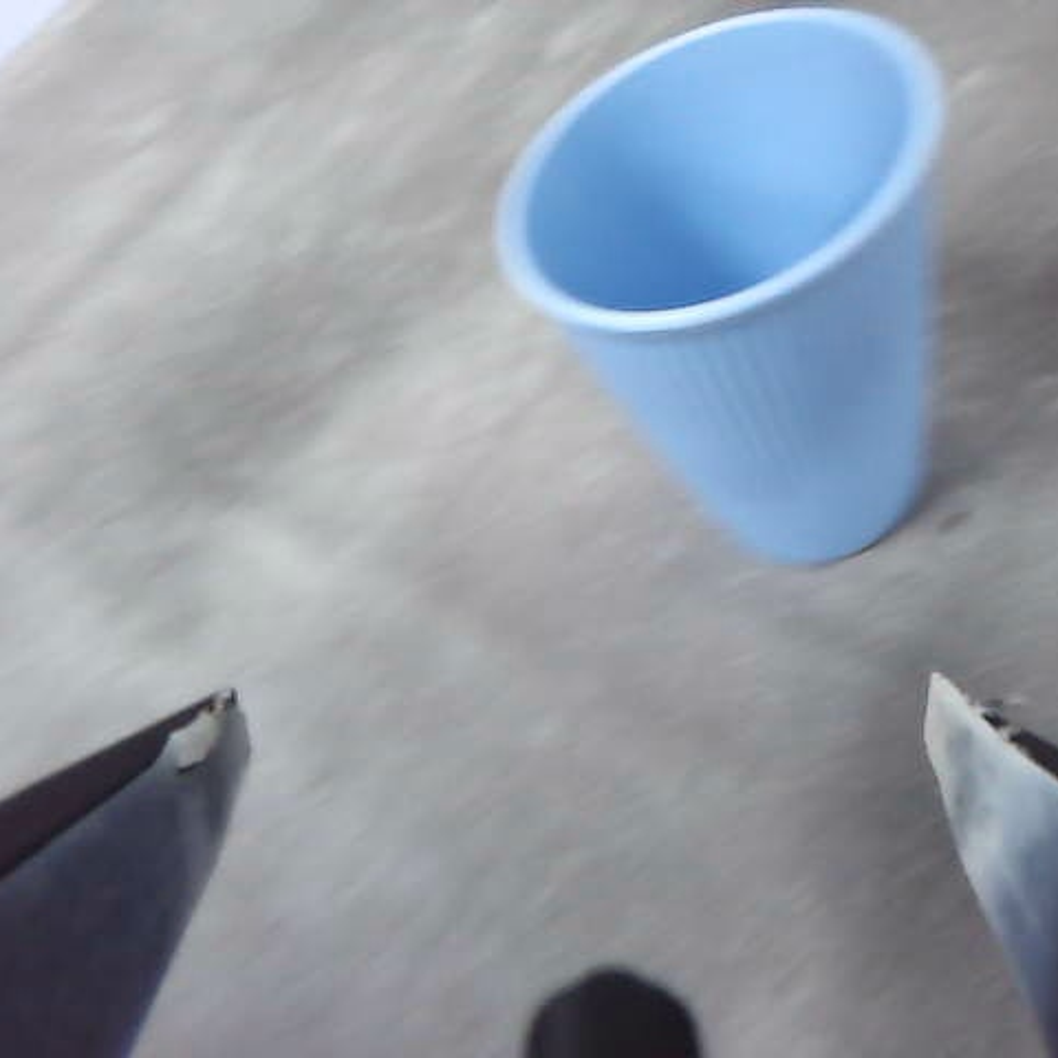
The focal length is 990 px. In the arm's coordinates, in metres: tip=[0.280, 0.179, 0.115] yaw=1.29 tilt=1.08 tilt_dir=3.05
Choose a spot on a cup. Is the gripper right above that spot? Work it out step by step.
Cup: pixel (757, 289)
Where the gripper would land: (750, 946)
Gap right in the image ~ 0.030 m
Gap up in the image ~ 0.070 m
Image right, in the arm's axes = (cos(yaw), sin(yaw)) = (cos(1.29), sin(1.29)) = (0.277, 0.961)
Image up, in the arm's axes = (-sin(yaw), cos(yaw)) = (-0.961, 0.277)
Move = gap right * image right + gap up * image up = 0.030 * (0.277, 0.961) + 0.070 * (-0.961, 0.277) = (-0.059, 0.048) m
Target = tip + move = (0.280, 0.179) + (-0.059, 0.048) = (0.221, 0.227) m
Distance to move = sqrt((-0.059)**2 + 0.048**2) = 0.076 m
Lined up (within 0.02 m)? 0.076 >= 0.02, so no
